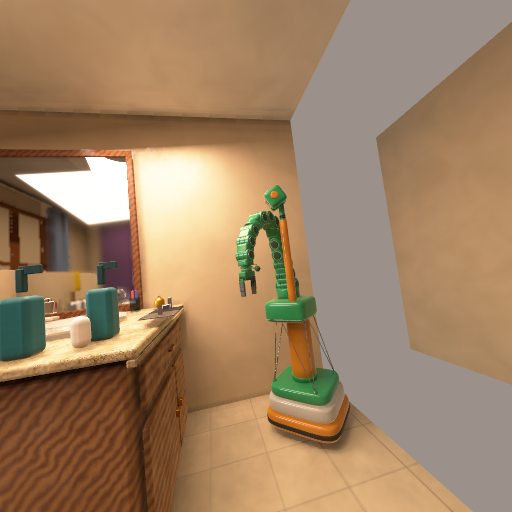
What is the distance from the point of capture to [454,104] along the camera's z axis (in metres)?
1.897

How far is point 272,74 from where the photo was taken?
1.715 metres

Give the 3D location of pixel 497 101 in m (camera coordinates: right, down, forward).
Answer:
(1.789, -1.145, 1.626)

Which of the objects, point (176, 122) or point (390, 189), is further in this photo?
point (390, 189)

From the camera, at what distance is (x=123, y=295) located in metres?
1.762

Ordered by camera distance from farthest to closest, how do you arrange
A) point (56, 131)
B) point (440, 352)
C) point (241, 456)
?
point (440, 352)
point (56, 131)
point (241, 456)

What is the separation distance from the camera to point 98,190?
1.802 m

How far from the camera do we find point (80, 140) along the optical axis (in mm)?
1850

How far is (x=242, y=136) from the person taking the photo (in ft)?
7.034

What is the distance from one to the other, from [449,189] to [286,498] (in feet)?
8.438

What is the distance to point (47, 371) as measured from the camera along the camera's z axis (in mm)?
642

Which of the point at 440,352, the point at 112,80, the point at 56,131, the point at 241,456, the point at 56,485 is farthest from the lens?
the point at 440,352

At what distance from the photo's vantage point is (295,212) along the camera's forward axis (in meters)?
2.175

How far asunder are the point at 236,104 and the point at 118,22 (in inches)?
36.98

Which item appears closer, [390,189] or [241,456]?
[241,456]

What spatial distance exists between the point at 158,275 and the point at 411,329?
2.783 metres

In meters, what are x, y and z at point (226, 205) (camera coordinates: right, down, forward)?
(-0.275, -0.470, 2.044)

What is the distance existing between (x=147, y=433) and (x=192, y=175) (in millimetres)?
1847

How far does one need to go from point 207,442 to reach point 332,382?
3.019 ft

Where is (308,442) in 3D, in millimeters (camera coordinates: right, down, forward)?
(326, 1157, 1361)

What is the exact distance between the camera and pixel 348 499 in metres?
1.007

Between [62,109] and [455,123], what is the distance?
3334mm
